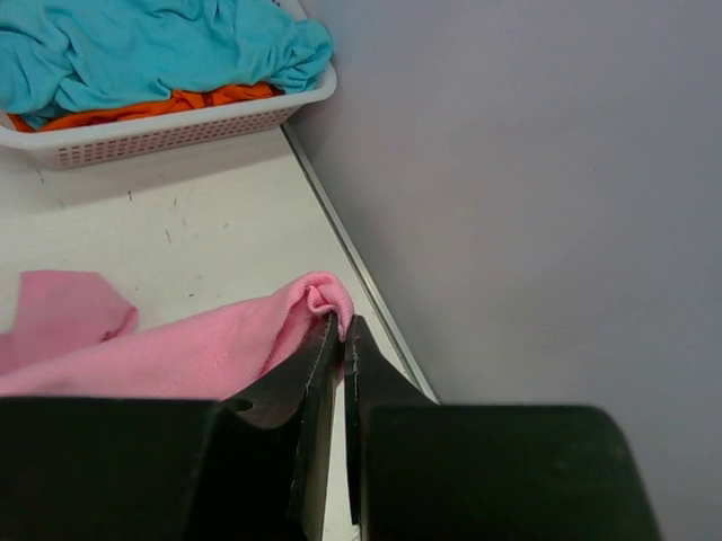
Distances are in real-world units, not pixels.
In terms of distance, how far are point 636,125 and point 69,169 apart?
516mm

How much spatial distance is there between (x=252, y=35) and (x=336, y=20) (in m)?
0.098

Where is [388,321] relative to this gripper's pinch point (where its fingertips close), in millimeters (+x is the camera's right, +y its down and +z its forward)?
(41, 41, 420)

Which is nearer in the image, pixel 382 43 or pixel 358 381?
pixel 358 381

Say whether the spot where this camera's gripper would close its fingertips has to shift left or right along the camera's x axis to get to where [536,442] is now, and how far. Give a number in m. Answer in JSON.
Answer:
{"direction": "right", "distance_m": 0.019}

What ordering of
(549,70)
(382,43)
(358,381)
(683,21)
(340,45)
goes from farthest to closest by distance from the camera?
(340,45) → (382,43) → (549,70) → (683,21) → (358,381)

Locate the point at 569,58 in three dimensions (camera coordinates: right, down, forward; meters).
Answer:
(0.155, -0.164, 0.326)

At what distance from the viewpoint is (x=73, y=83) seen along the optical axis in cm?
39.3

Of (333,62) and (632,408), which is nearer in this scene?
(632,408)

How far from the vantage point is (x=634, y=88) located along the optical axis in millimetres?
300

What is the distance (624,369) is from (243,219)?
16.39 inches

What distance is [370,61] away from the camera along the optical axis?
0.479 meters

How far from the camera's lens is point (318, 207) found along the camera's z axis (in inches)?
22.34

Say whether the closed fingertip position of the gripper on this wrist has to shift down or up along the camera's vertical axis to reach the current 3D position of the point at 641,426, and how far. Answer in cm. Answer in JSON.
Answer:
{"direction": "down", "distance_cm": 11.2}

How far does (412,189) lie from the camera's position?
0.495m

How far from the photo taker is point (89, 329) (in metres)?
0.410

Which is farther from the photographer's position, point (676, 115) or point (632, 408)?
point (632, 408)

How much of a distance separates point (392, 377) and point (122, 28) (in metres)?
0.536

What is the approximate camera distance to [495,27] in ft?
1.183

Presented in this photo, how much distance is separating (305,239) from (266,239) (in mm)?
48

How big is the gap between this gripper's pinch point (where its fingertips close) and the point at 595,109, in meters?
0.287

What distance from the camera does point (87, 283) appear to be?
42.5 centimetres

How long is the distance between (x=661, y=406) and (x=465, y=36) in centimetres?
35.4

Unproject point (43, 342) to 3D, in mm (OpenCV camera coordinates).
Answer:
(-285, 58, 392)

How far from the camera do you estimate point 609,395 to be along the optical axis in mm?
391

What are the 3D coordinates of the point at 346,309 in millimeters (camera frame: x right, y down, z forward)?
(-5, 10, 141)

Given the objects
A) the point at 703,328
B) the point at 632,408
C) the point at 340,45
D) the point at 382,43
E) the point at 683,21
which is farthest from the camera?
the point at 340,45
